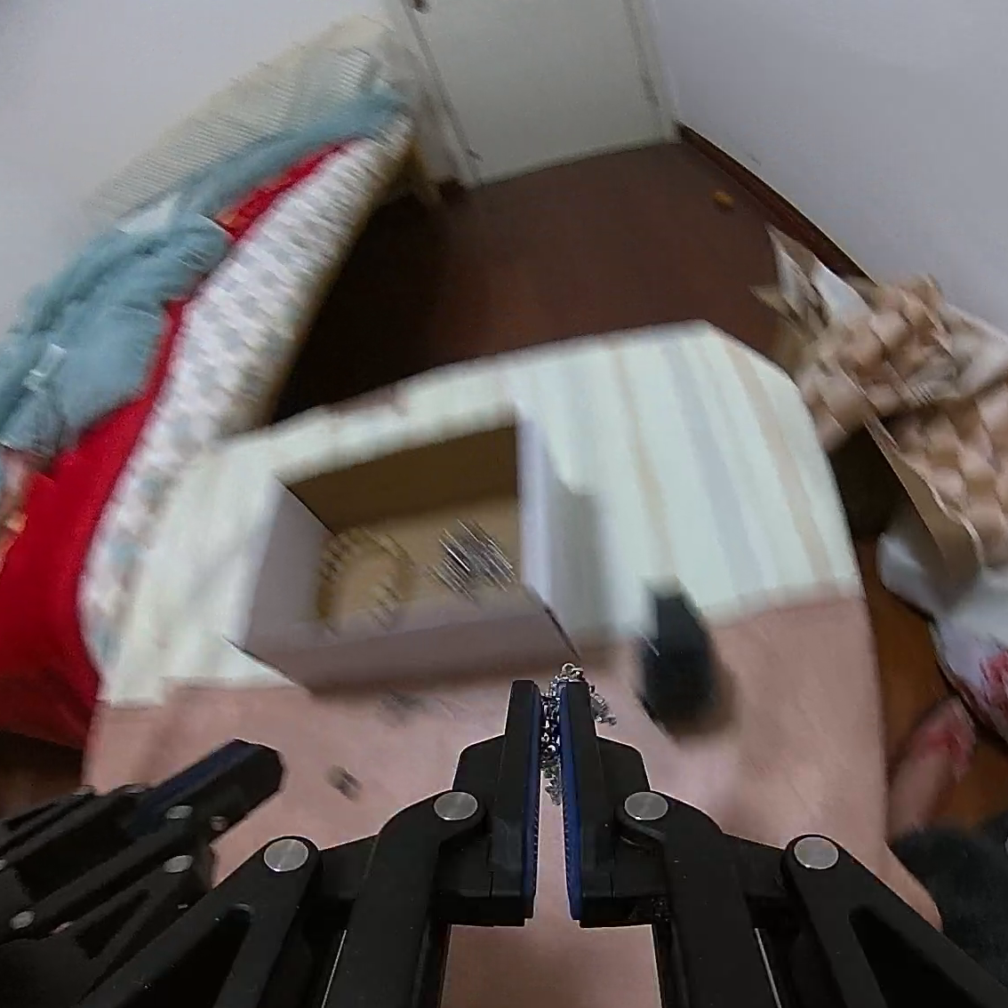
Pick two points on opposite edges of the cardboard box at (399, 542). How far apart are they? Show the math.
Actual size ≈ 14.0 cm
Endpoints: (392, 452), (412, 680)
Size in the image = sqrt((412 - 392)^2 + (680 - 452)^2) = 229 px
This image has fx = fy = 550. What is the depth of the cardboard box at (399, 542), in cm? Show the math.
Depth = focal length * actual size / size in the image = 550 * 14.0 / 229 = 33.6 cm
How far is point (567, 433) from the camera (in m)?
0.380
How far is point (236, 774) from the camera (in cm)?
14.7
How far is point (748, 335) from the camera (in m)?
1.063
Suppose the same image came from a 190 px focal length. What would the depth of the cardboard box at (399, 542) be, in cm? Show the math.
Depth = focal length * actual size / size in the image = 190 * 14.0 / 229 = 11.6 cm
